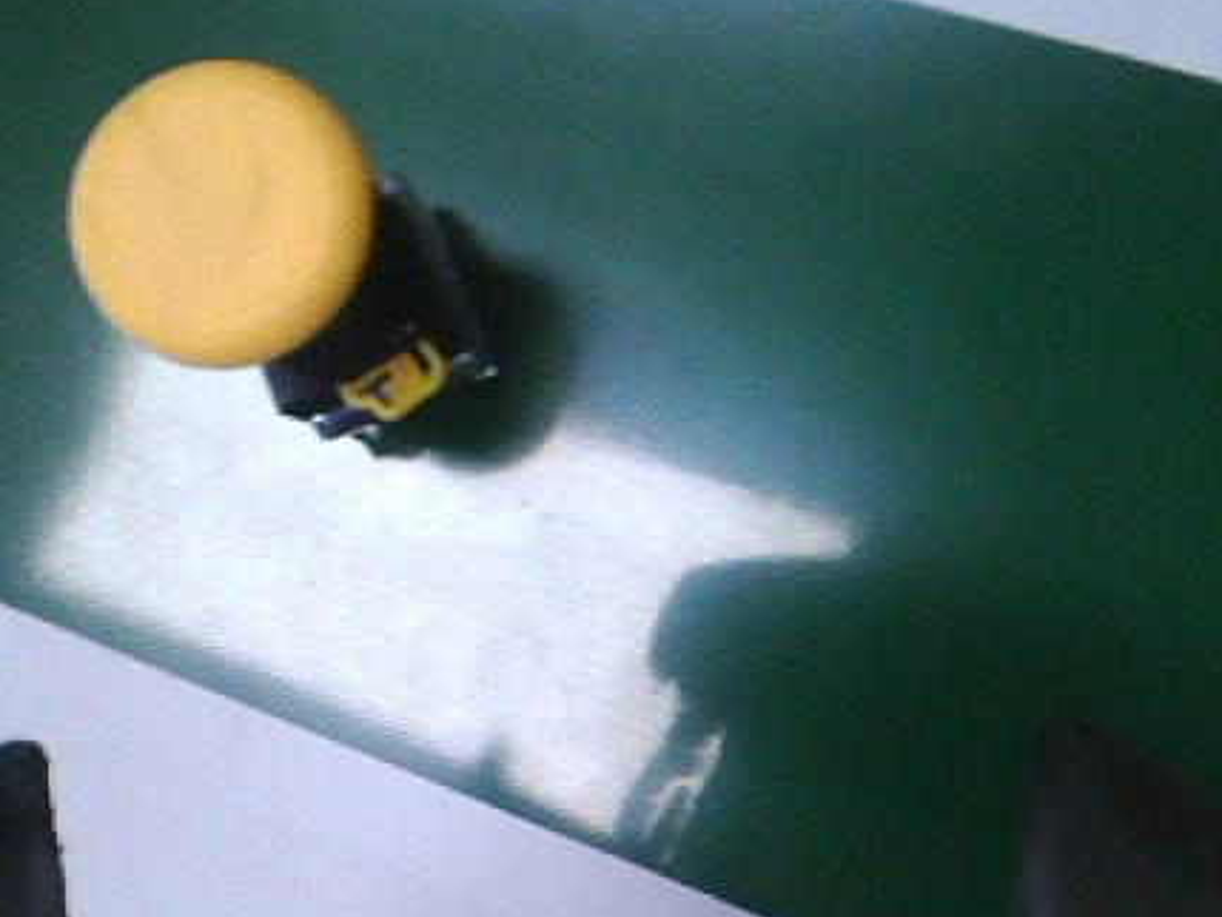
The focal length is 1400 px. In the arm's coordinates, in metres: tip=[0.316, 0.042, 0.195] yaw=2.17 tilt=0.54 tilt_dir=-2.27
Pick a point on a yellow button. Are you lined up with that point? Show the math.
Yellow button: at (223, 183)
Where the gripper would land: (680, 764)
Offset right in the image ≈ -0.041 m
Offset up in the image ≈ 0.069 m
Image right, in the arm's axes = (cos(yaw), sin(yaw)) = (cos(2.17), sin(2.17)) = (-0.564, 0.826)
Image up, in the arm's axes = (-sin(yaw), cos(yaw)) = (-0.826, -0.564)
Move = offset right × image right + offset up × image up = -0.041 × (-0.564, 0.826) + 0.069 × (-0.826, -0.564) = (-0.034, -0.073) m
Target = tip + move = (0.316, 0.042) + (-0.034, -0.073) = (0.282, -0.031) m
Length of the move = √((-0.034)² + (-0.073)²) = 0.081 m
Lined up (within 0.02 m)? 0.081 ≥ 0.02, so no
